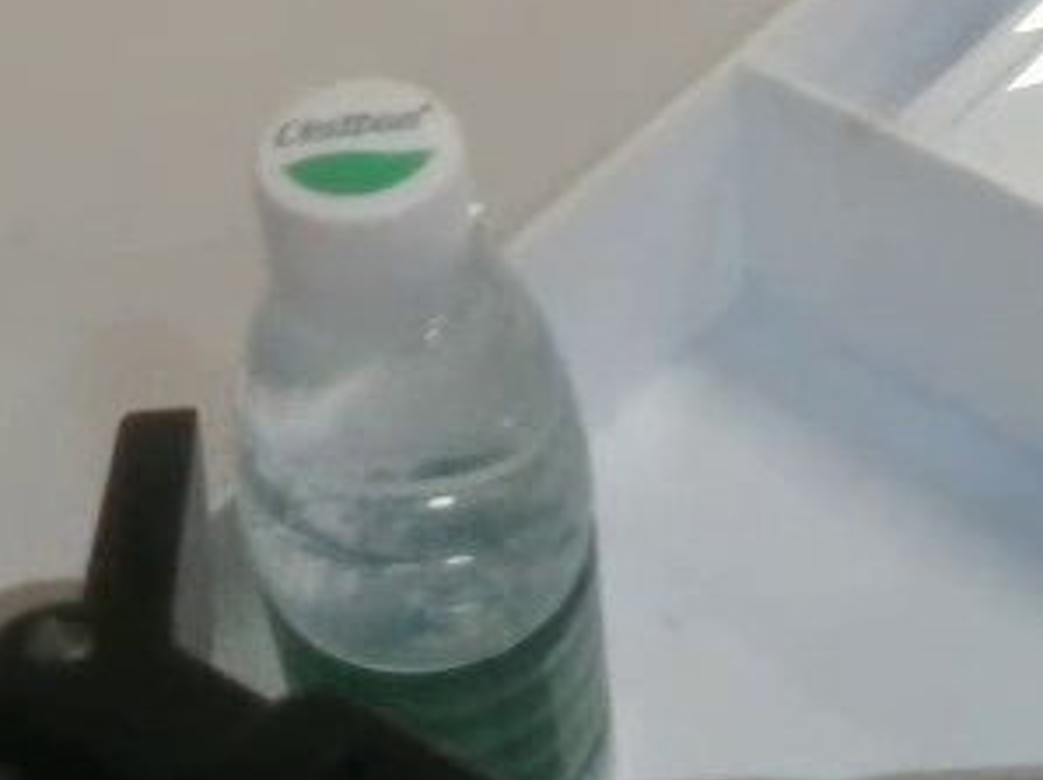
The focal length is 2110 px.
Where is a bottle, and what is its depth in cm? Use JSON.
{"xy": [414, 459], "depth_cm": 31.9}
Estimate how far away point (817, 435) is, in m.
0.48
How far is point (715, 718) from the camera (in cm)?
43.0
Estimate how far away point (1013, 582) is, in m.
0.45
